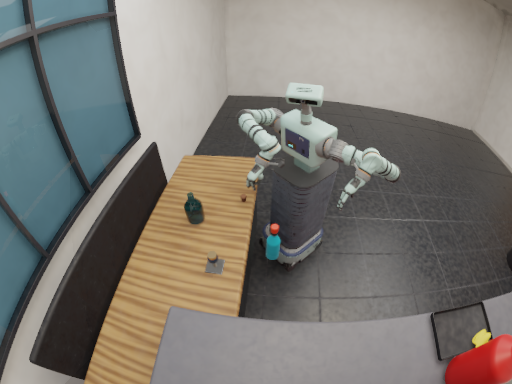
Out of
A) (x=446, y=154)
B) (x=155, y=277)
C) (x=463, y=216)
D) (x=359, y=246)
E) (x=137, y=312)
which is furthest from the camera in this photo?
(x=446, y=154)

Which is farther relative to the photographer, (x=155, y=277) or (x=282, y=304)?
(x=282, y=304)

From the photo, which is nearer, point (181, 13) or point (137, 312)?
point (137, 312)

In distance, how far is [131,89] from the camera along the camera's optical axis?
1.590 metres

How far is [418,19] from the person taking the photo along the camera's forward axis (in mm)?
3209

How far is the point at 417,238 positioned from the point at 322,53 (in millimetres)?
3982

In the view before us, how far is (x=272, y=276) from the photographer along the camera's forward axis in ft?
6.162

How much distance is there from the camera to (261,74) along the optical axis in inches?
184.10

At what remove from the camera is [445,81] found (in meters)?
3.956

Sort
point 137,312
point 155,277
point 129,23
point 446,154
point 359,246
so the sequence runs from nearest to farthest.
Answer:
point 137,312
point 155,277
point 129,23
point 359,246
point 446,154

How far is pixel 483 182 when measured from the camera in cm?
282.8

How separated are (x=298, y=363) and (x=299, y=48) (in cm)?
505.5

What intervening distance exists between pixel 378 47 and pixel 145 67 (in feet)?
15.036

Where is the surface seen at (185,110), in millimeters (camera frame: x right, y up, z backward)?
(-889, 1028, -2779)

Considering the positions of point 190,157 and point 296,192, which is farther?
point 190,157

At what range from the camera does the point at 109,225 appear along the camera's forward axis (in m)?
1.022

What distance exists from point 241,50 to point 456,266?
5144 millimetres

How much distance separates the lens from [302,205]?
1466 mm

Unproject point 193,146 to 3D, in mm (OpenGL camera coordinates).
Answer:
(-882, 642, -3223)

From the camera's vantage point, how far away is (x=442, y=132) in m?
4.146

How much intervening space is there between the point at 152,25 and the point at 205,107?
1.937 m

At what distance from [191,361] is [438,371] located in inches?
36.80

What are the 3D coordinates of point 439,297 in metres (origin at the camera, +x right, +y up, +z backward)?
(1.697, -0.975, -1.574)
